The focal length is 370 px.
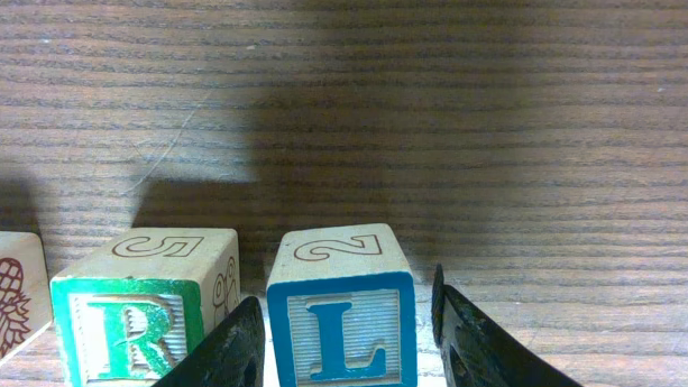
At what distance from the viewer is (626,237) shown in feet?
0.345

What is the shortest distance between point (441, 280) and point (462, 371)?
0.029 m

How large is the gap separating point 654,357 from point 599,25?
102 millimetres

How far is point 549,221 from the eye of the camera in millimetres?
103

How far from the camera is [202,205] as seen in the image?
0.323ft

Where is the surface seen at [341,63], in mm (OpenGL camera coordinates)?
(-1, 33, -91)

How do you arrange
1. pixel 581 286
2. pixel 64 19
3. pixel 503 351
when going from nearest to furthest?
pixel 503 351 < pixel 64 19 < pixel 581 286

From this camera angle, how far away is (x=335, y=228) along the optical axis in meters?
0.100

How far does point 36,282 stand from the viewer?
0.097 metres

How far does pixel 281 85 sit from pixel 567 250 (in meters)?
0.093

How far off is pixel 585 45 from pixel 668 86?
0.085 feet

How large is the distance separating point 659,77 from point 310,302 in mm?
106

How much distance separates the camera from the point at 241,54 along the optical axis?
0.295ft

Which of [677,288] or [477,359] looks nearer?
[477,359]

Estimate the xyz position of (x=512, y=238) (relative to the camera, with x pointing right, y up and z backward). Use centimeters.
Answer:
(4.8, -1.3, -10.4)

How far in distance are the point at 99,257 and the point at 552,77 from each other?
11.8cm

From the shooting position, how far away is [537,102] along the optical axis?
0.313ft

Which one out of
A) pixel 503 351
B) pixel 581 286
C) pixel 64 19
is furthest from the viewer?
pixel 581 286

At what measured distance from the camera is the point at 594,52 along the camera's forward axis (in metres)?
0.093

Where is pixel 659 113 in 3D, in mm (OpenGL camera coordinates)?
(84, 21, -97)

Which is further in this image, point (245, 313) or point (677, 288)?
point (677, 288)

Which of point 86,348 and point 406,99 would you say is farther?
point 406,99

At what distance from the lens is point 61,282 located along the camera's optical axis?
71mm
